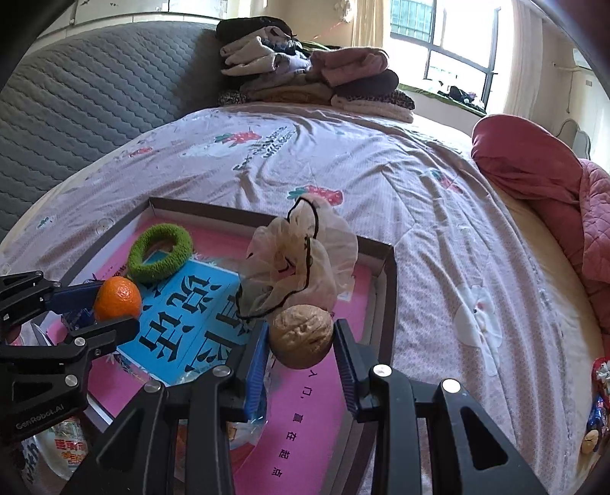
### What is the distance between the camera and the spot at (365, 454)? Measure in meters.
It's about 0.087 m away.

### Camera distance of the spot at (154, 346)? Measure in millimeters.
About 147 mm from the camera.

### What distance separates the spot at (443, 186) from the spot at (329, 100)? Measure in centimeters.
Approximately 84.9 cm.

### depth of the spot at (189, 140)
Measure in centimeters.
The camera is 46.6 cm from the spot at (189, 140).

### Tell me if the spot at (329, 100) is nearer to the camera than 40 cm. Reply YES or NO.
NO

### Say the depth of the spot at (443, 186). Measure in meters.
It's about 0.351 m away.

